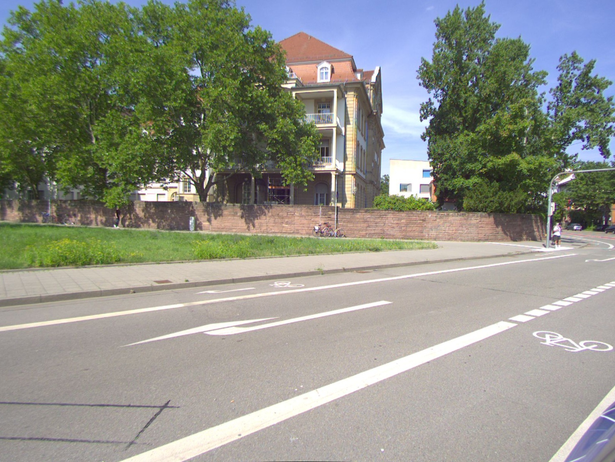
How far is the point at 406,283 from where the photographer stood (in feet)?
32.1

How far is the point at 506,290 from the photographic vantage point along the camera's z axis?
9.07 metres

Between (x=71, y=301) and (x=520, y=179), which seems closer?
(x=71, y=301)

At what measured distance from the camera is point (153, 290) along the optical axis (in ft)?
27.4

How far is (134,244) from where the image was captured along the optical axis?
14885 millimetres

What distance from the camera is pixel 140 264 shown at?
35.9 ft

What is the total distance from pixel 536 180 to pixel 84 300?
1289 inches

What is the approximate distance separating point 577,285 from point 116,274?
38.3 feet

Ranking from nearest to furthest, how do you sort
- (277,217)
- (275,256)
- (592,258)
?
(275,256)
(592,258)
(277,217)

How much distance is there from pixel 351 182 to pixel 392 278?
3118cm

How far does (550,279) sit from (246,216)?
22.9m

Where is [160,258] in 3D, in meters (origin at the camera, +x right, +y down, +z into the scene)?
(-4.42, 0.81, 11.51)

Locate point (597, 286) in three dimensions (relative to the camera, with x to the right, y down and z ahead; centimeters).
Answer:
(742, 136, 981)

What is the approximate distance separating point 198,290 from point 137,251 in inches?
219

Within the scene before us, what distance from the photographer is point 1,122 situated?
1168 inches

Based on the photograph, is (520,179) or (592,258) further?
(520,179)

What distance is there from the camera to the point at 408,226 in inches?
1152

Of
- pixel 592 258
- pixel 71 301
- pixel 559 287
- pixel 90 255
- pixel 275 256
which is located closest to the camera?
pixel 71 301

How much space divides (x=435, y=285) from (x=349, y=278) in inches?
89.4

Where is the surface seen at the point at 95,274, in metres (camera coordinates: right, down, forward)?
(-5.11, 1.00, 9.19)

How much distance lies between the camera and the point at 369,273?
11818 millimetres

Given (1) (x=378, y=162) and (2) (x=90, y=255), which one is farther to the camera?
(1) (x=378, y=162)

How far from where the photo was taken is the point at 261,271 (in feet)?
35.0
